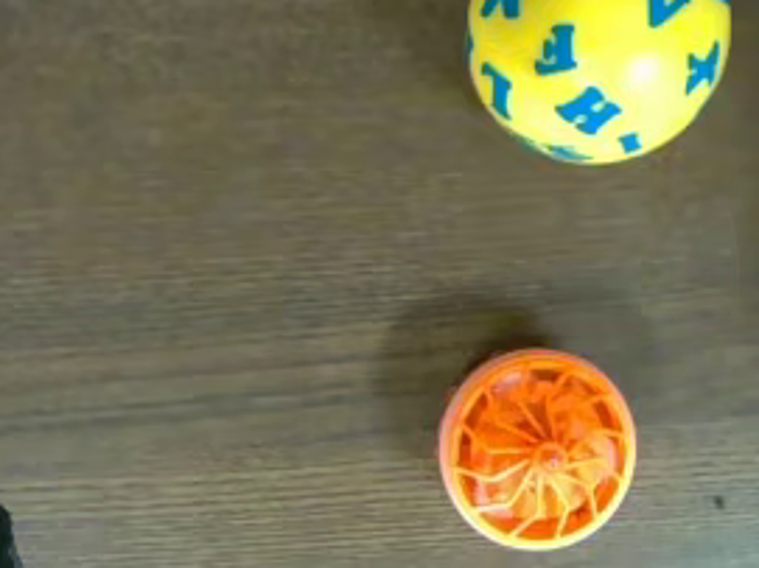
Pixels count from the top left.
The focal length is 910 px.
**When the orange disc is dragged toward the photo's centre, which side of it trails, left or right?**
right

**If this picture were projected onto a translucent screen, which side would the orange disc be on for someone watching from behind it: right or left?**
left

